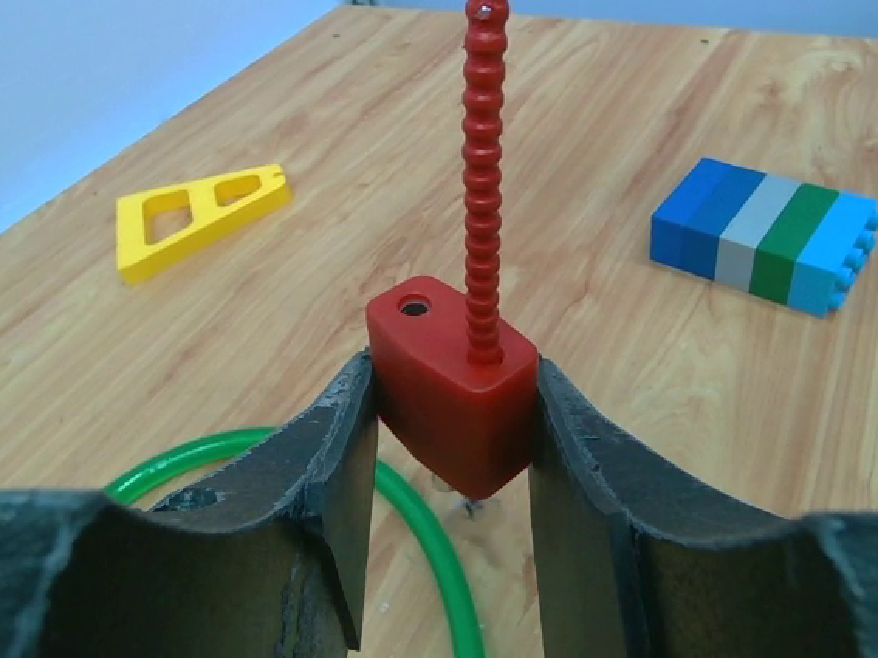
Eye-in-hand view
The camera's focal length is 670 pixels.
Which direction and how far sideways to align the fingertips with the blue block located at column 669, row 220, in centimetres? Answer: right by 10.9 cm
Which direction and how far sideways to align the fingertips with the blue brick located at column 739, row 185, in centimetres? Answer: right by 15.2 cm
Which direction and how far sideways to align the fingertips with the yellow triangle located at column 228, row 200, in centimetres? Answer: left by 17.8 cm
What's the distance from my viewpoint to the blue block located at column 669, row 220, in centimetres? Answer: 35.7 cm
